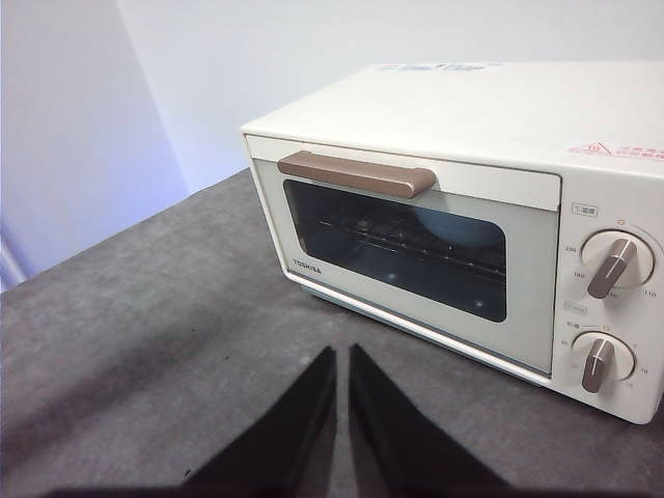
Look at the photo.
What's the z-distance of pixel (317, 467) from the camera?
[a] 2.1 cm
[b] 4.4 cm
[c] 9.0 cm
c
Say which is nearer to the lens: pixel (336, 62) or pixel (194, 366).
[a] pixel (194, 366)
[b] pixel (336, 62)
a
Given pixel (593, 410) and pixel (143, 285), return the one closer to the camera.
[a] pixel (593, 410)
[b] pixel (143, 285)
a
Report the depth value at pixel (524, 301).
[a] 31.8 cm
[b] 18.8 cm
a
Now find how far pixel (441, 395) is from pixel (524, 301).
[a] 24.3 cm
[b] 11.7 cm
b
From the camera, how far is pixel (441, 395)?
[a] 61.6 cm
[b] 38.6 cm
b
